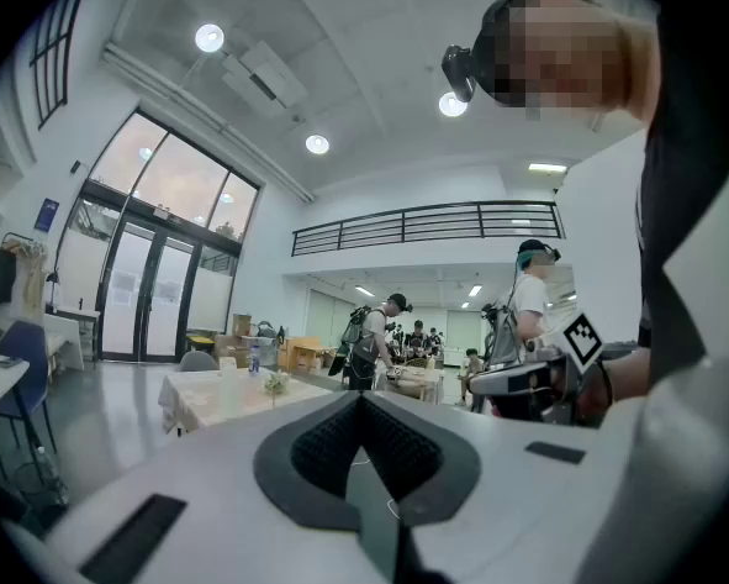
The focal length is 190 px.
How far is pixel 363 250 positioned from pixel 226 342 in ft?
11.051

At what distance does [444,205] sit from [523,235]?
1.625 metres

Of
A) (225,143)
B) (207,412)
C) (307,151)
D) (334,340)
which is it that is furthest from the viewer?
(334,340)

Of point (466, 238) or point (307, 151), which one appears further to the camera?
point (307, 151)

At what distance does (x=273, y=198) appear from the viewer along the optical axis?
14.577 feet

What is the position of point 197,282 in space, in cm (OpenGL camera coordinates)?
(-344.1, 22.8, -306.1)

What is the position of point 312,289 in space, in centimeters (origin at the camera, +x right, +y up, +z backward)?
(-167.9, 8.4, -589.3)

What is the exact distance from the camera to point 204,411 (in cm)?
49.2

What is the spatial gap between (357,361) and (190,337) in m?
3.546

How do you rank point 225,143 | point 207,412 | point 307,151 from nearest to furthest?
point 207,412
point 225,143
point 307,151

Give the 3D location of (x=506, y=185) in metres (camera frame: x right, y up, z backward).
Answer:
(3.093, 2.323, -3.201)

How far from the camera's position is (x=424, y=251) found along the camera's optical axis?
332.0 centimetres

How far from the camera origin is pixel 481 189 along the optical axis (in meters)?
3.318

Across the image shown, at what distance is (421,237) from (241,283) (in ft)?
13.314

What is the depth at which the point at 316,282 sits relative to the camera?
5870mm

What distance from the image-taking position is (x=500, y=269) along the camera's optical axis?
3.187 meters

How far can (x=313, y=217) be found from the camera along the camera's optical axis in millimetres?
4992

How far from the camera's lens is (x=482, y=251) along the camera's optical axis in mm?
2952

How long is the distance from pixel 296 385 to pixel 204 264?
3.879m

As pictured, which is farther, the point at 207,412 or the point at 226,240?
the point at 226,240

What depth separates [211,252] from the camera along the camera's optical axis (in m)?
3.343

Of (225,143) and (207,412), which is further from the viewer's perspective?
(225,143)

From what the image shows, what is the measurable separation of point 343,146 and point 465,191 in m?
3.148
